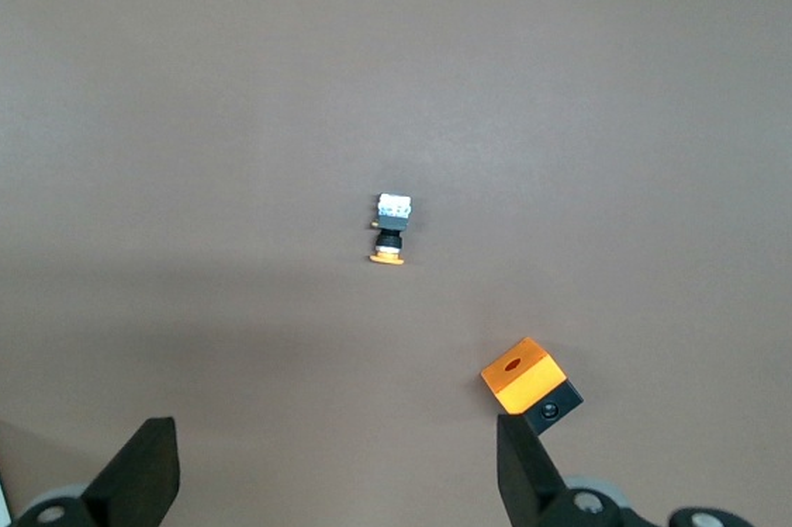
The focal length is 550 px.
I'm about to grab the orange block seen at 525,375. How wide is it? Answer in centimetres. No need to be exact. Approximately 7 cm.
